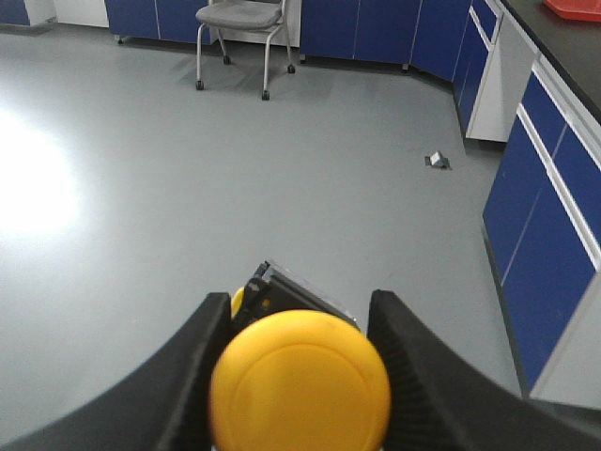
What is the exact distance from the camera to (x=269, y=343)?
0.257 ft

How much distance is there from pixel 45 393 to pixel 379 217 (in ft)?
4.174

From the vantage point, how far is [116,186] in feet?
6.677

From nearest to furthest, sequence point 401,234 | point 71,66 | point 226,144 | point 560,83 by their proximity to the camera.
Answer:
point 560,83, point 401,234, point 226,144, point 71,66

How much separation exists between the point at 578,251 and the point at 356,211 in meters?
0.966

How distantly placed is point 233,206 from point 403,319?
1.845 m

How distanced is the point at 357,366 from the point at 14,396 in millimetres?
1444

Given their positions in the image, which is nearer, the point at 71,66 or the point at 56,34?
the point at 71,66

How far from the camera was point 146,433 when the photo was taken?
6.3 cm

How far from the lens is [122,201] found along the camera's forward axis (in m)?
1.948

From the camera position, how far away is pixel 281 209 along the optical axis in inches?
75.05

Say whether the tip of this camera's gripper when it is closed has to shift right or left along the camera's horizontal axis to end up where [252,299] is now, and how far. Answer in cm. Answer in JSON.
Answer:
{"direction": "left", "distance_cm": 2.6}

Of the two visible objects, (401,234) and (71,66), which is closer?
(401,234)

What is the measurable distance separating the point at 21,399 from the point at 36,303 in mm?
361

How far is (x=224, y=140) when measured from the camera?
2386 mm

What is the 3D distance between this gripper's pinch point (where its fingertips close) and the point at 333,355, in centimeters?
4.5

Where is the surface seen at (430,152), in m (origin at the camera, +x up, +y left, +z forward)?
(0.299, -0.665, 2.390)

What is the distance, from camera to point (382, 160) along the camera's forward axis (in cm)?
229.6

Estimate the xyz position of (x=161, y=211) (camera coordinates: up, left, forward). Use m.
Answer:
(-0.004, 0.569, 1.903)

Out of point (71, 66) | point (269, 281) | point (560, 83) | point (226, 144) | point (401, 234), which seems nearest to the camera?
point (269, 281)

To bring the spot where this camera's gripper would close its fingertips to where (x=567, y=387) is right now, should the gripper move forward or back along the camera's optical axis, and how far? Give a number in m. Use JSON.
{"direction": "forward", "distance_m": 0.995}

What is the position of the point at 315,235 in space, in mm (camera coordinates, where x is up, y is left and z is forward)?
(-94, -55, 1779)

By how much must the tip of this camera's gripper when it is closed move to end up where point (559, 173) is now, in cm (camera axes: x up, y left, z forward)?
(12.5, -65.1, 106.4)

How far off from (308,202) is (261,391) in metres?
1.895

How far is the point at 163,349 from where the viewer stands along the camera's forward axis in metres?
0.088

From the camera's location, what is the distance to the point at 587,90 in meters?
1.037

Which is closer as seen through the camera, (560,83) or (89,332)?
(560,83)
